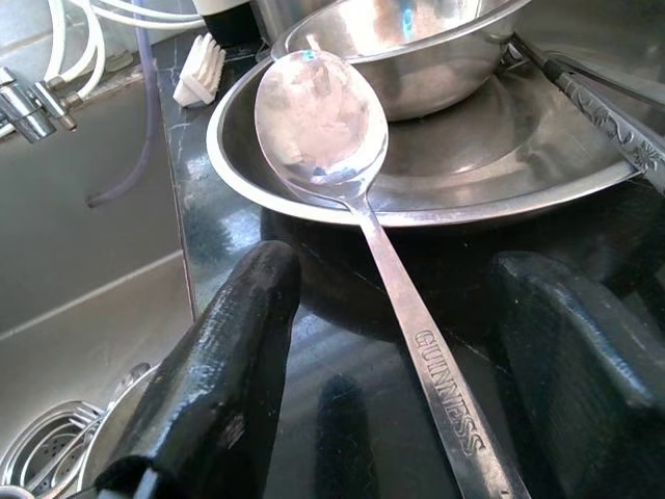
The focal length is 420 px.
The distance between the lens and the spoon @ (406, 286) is 0.095m.
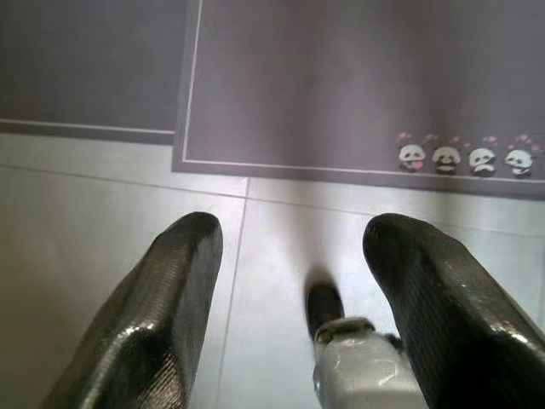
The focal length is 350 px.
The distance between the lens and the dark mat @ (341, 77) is 0.672m.
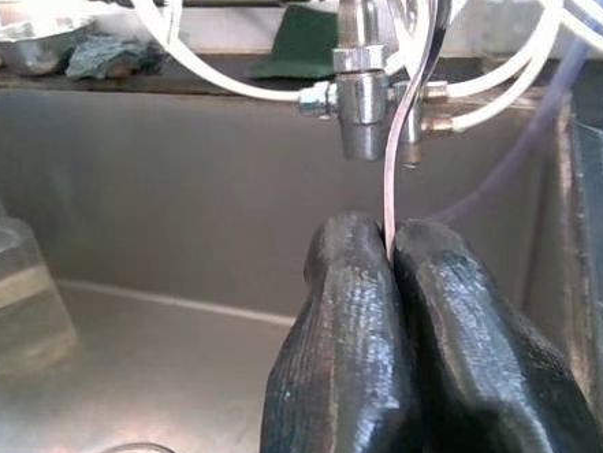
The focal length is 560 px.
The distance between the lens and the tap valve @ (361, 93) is 0.242m.
